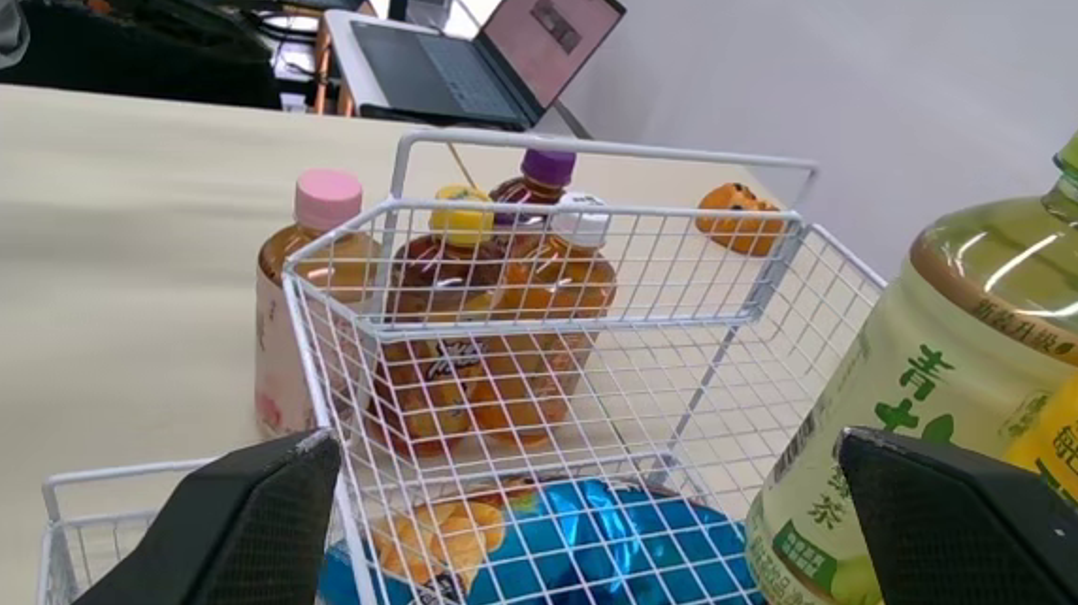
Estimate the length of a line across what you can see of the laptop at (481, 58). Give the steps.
Actual size ≈ 35.0 cm
Endpoints: (386, 99), (615, 2)
Size in the image = √((615 − 386)² + (99 − 2)²) = 249 px
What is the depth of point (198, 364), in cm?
43.2
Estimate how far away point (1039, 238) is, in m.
0.159
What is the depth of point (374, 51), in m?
1.120
